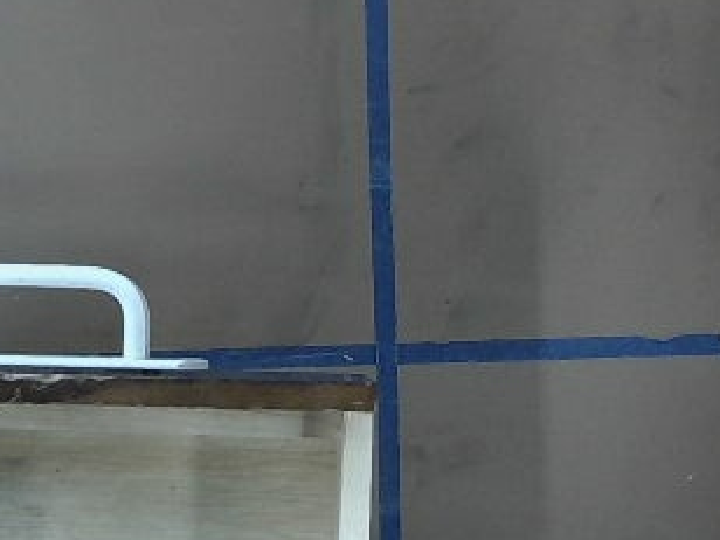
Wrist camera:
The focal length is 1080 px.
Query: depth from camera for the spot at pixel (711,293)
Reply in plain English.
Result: It's about 504 millimeters away.
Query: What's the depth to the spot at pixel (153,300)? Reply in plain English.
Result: The depth is 494 millimeters.
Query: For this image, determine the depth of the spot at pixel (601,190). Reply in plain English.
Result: Close to 499 millimeters.
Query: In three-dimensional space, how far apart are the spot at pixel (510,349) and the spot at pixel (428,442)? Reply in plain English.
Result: Around 57 millimeters.
